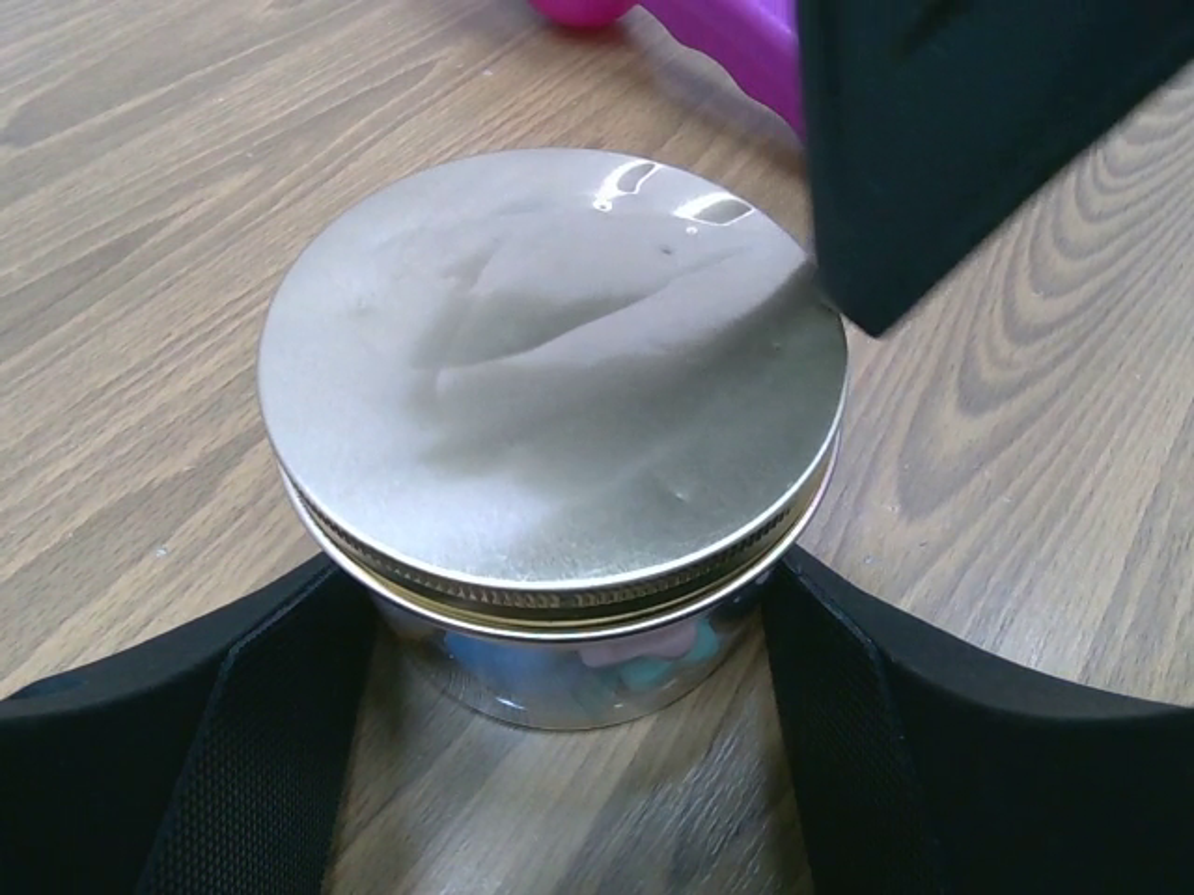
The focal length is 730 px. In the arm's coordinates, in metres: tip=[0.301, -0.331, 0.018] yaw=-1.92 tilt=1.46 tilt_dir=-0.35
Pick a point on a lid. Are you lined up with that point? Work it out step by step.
Lid: pixel (551, 364)
Going straight down, the gripper lands at: (570, 548)
Error right in the picture ≈ -0.001 m
Error up in the picture ≈ -0.003 m
Picture right, in the arm's axes = (cos(yaw), sin(yaw)) = (cos(-1.92), sin(-1.92)) = (-0.342, -0.940)
Picture up, in the arm's axes = (-sin(yaw), cos(yaw)) = (0.940, -0.342)
Move = error right × picture right + error up × picture up = -0.001 × (-0.342, -0.940) + (-0.003) × (0.940, -0.342) = (-0.002, 0.002) m
Goal = tip + move = (0.301, -0.331) + (-0.002, 0.002) = (0.299, -0.329) m
Distance to move = √((-0.002)² + 0.002²) = 0.003 m
Lined up (within 0.02 m)? 0.003 < 0.02, so yes
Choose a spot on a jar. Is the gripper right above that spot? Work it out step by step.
Jar: pixel (560, 681)
Going straight down, the gripper lands at: (570, 548)
Error right in the picture ≈ 0.000 m
Error up in the picture ≈ -0.035 m
Picture right, in the arm's axes = (cos(yaw), sin(yaw)) = (cos(-1.92), sin(-1.92)) = (-0.342, -0.940)
Picture up, in the arm's axes = (-sin(yaw), cos(yaw)) = (0.940, -0.342)
Move = error right × picture right + error up × picture up = 0.000 × (-0.342, -0.940) + (-0.035) × (0.940, -0.342) = (-0.033, 0.012) m
Goal = tip + move = (0.301, -0.331) + (-0.033, 0.012) = (0.268, -0.319) m
Distance to move = √((-0.033)² + 0.012²) = 0.035 m
Lined up (within 0.02 m)? 0.035 ≥ 0.02, so no
